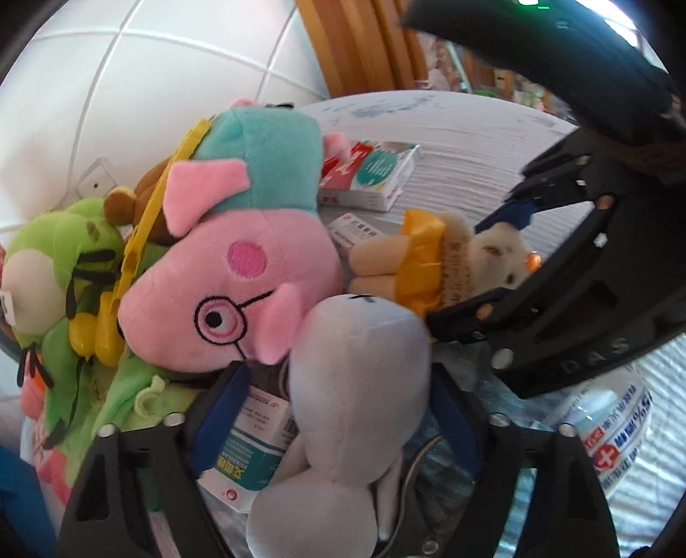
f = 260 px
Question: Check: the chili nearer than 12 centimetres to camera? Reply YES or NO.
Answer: No chili in view

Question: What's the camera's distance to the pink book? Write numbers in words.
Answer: Not in this picture

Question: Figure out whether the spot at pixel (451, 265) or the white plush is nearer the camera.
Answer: The white plush

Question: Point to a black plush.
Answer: Not in frame

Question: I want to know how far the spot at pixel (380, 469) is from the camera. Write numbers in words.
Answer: Nine centimetres

